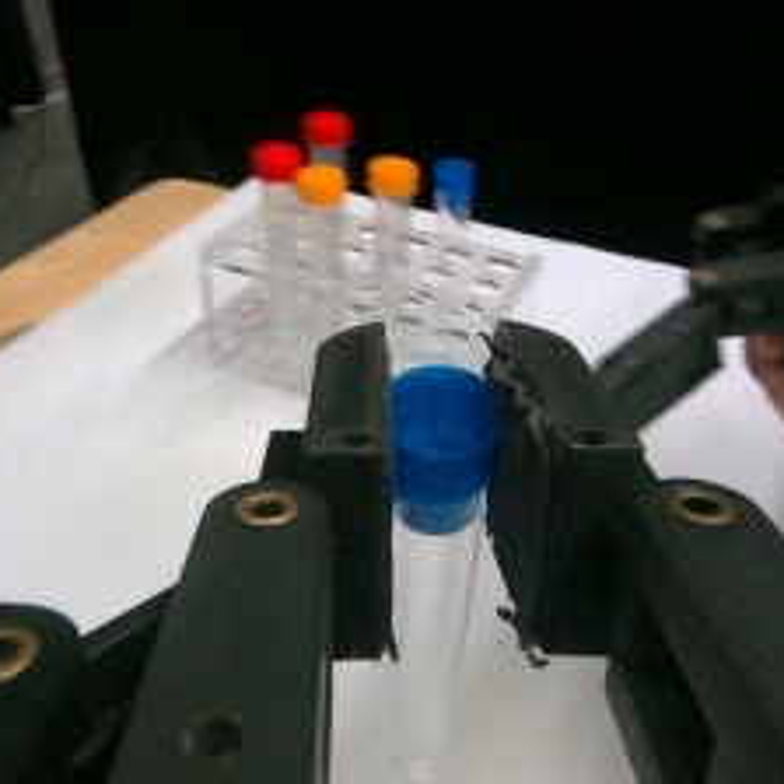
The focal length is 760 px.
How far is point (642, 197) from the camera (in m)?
0.95
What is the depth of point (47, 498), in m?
0.34
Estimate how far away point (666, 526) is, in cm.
6.4
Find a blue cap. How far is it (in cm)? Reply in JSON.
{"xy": [442, 439], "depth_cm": 9.0}
